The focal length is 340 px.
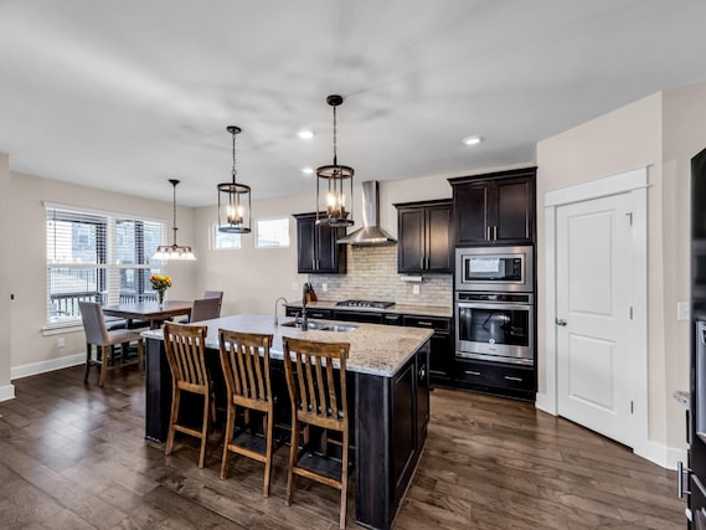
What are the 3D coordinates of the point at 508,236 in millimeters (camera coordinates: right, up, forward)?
(1695, 314, 3755)

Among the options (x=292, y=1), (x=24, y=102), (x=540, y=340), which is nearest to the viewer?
(x=292, y=1)

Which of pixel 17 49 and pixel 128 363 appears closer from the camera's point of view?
pixel 17 49

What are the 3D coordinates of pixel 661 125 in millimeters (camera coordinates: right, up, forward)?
(2281, 1029, 2578)

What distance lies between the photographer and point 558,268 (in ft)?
11.2

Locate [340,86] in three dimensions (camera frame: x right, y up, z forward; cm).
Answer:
(-9, 127, 238)

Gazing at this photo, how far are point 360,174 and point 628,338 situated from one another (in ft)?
11.2

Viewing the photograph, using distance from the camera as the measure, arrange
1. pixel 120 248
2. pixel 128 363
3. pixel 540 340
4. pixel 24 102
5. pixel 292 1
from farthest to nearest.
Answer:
pixel 120 248 → pixel 128 363 → pixel 540 340 → pixel 24 102 → pixel 292 1

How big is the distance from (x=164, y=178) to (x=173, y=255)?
1.10 m

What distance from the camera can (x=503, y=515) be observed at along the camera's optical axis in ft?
6.65

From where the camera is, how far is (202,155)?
378 cm

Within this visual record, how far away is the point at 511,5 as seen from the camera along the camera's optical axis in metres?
1.68

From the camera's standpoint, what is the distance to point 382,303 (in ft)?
15.7

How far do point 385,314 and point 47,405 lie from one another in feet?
12.7

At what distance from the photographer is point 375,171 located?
15.0 feet

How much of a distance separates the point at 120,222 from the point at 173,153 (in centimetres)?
275

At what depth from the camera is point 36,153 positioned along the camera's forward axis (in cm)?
359

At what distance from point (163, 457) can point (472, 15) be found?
11.6 feet

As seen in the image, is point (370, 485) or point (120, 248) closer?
point (370, 485)

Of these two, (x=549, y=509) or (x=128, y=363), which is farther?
(x=128, y=363)

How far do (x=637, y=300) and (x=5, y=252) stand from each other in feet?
20.4

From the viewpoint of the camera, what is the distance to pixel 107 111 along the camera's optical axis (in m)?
2.66

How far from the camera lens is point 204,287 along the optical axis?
265 inches
